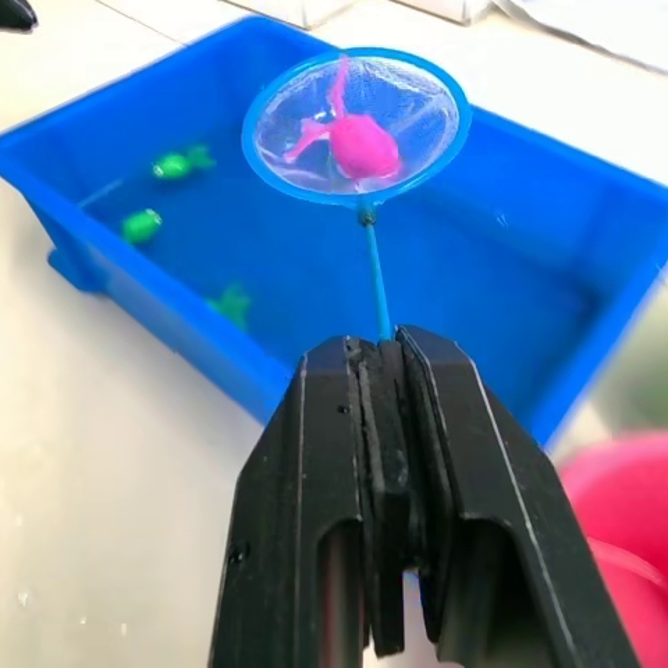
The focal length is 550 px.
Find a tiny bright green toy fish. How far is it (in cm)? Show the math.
Location: (176, 166)
Endpoints: (154, 173), (209, 154)
Size in pixels = √((209 − 154)² + (173 − 154)²) = 58 px
Real size ≈ 3.8 cm
Depth = focal length × real size ÷ size in pixels = 550 × 3.8 ÷ 58 = 36.0 cm
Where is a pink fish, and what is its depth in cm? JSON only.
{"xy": [363, 146], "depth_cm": 18.5}
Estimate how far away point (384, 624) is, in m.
0.065
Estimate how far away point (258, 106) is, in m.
0.193
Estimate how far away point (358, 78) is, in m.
0.191
